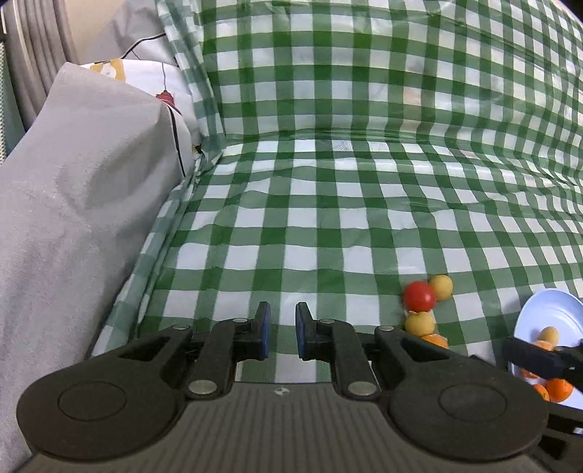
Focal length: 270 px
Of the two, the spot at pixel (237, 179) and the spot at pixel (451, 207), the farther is the spot at pixel (237, 179).
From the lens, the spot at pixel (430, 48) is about 31.6 cm away.
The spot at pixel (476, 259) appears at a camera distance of 26.8 cm.
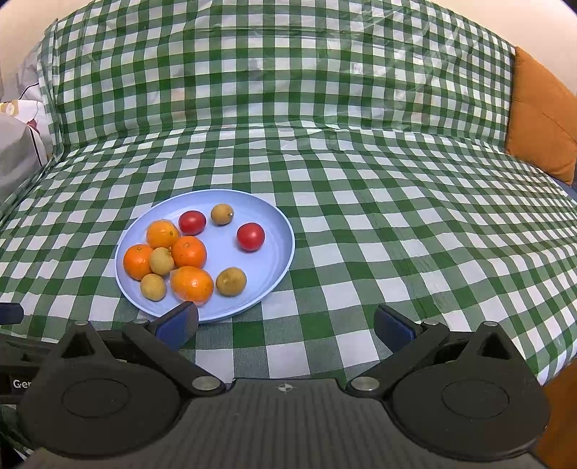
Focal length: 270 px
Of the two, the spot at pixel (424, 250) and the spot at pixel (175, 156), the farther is the spot at pixel (175, 156).
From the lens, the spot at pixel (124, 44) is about 43.3 cm away.
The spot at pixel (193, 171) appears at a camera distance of 43.6 cm.
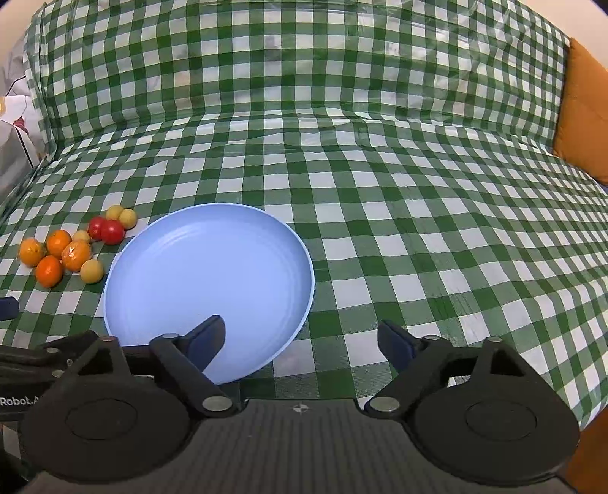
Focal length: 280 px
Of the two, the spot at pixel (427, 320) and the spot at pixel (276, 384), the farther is the spot at pixel (427, 320).
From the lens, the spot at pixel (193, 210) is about 30.6 cm away.
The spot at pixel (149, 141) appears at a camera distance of 45.4 cm.
